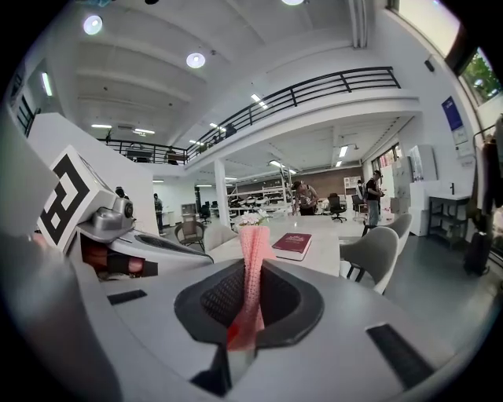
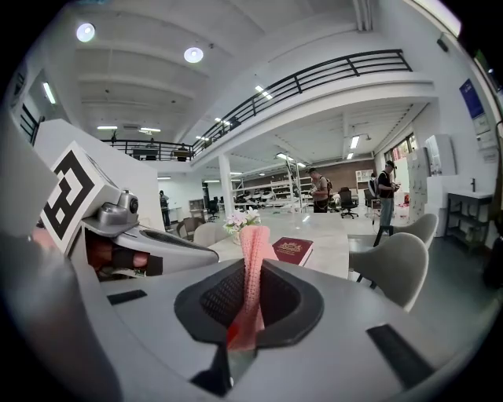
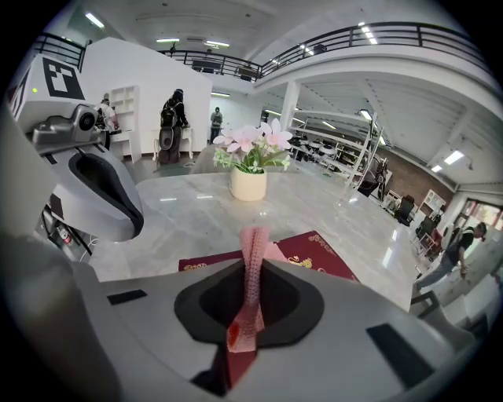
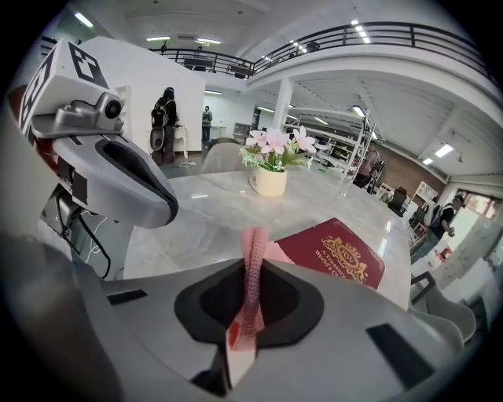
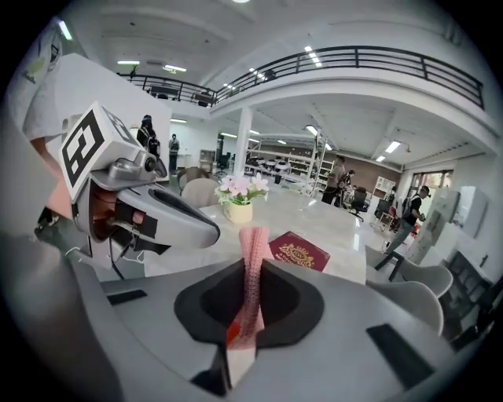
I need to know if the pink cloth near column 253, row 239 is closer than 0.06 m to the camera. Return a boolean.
False
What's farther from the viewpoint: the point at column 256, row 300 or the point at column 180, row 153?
The point at column 180, row 153.
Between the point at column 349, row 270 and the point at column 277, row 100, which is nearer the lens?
The point at column 349, row 270.
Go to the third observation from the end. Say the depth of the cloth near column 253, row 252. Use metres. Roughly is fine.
0.1 m.
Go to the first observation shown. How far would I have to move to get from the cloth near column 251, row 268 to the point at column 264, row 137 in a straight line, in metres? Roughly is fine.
3.0 m.
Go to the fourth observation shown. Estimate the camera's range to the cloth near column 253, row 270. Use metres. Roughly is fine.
0.1 m.
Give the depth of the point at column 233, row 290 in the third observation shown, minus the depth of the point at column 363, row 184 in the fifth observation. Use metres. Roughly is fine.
-3.9 m.
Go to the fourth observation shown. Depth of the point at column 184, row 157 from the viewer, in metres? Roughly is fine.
2.8 m.
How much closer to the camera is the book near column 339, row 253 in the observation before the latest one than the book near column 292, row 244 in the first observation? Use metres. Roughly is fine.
0.4 m.
